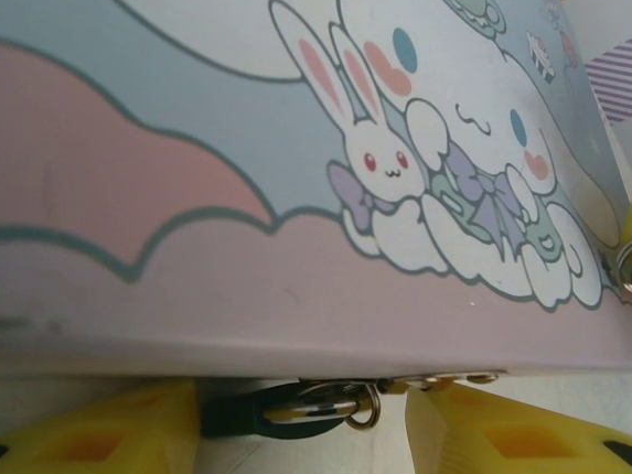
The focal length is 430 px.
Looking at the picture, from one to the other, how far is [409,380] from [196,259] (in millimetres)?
49

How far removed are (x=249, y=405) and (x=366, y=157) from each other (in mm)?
66

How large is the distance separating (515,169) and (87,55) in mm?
87

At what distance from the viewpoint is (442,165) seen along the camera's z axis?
3.20 inches

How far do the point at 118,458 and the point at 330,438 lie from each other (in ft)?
0.255

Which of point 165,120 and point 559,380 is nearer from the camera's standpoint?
point 165,120

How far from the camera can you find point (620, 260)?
9.1 cm

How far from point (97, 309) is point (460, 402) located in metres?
0.064

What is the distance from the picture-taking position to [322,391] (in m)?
0.090

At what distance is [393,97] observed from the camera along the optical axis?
0.258 feet

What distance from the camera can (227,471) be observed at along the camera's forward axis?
103mm

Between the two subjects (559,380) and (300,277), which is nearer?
(300,277)

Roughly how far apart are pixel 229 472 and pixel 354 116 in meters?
0.087

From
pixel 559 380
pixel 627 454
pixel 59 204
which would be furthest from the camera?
pixel 559 380

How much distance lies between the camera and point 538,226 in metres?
0.094

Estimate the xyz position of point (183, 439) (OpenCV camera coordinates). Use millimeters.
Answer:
(-25, 39, 81)

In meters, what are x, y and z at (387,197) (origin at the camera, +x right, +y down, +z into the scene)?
(0.011, -0.006, 0.069)

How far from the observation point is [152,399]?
77 millimetres

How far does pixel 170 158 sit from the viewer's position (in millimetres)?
49

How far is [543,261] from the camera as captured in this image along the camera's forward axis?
0.291 ft

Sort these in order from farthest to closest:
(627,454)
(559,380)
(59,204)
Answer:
(559,380), (627,454), (59,204)

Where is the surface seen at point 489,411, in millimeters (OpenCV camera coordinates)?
(29, 30, 74)
